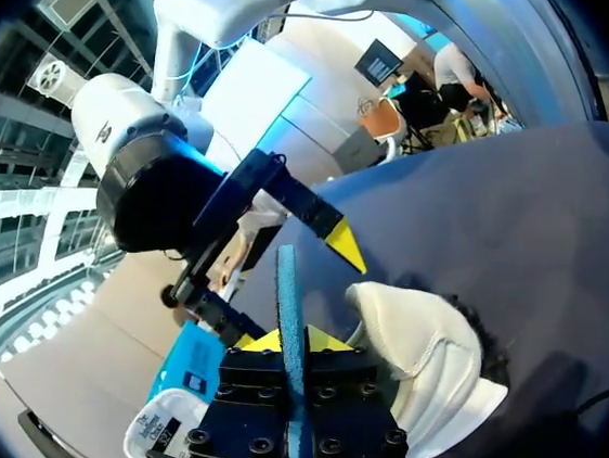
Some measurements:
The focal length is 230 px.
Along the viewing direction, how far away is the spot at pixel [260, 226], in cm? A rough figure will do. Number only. 189
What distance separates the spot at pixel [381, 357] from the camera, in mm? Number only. 73
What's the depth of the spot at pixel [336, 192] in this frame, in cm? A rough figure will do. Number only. 65
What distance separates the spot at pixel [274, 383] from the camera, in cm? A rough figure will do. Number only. 7
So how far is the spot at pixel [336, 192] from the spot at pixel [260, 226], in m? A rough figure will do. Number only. 1.33
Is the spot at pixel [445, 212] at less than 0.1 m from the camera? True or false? False
